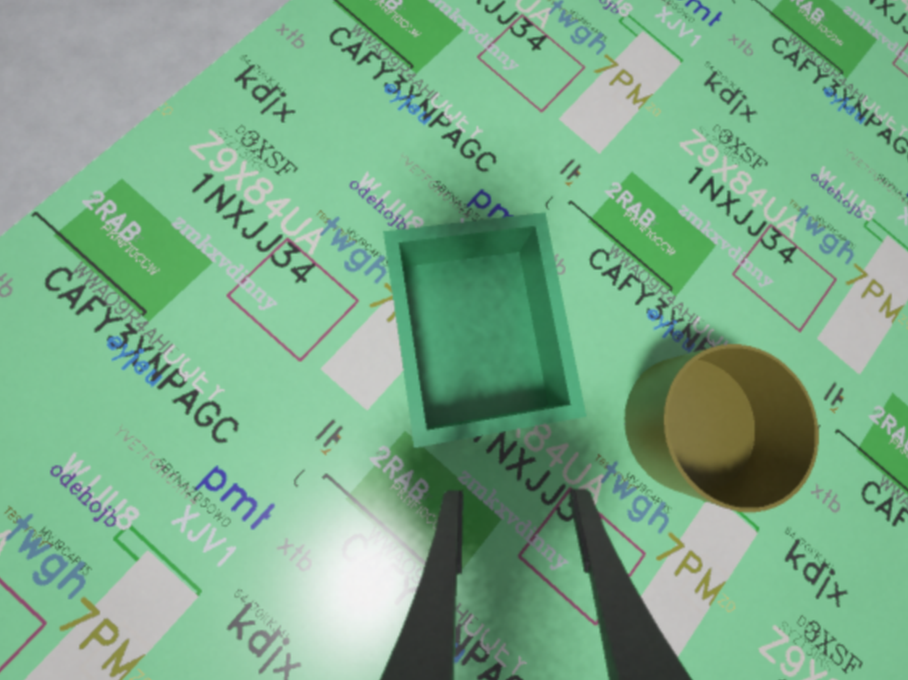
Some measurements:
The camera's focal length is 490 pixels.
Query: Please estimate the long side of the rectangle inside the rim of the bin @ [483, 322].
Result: around 8.6 cm
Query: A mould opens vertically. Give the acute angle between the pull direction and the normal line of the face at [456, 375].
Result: around 0 deg
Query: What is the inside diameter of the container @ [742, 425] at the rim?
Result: around 7.3 cm
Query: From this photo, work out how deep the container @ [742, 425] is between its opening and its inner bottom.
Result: around 4.1 cm
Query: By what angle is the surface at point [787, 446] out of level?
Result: around 89 deg
